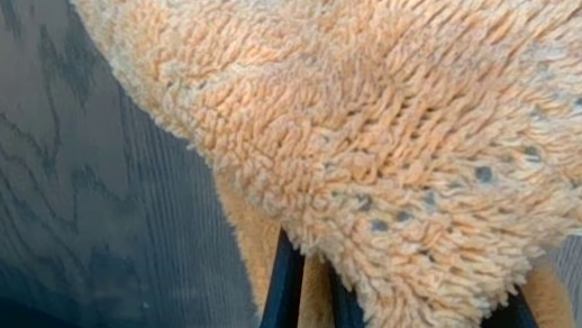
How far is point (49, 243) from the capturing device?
0.46m

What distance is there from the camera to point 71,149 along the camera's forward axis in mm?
426

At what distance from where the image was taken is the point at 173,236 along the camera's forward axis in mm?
443

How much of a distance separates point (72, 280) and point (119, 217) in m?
0.07

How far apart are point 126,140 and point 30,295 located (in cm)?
14.9

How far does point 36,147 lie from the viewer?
43.0 centimetres

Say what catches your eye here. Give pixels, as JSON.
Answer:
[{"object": "cloth", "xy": [406, 54]}]

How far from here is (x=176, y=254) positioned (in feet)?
1.47

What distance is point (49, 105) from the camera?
0.41 m

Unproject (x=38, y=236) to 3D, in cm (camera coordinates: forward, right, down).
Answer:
(46.2, -15.9, 4.6)

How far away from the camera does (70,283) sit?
1.564ft

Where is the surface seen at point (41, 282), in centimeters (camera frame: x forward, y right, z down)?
(48.1, -16.4, 7.8)

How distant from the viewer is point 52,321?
475mm
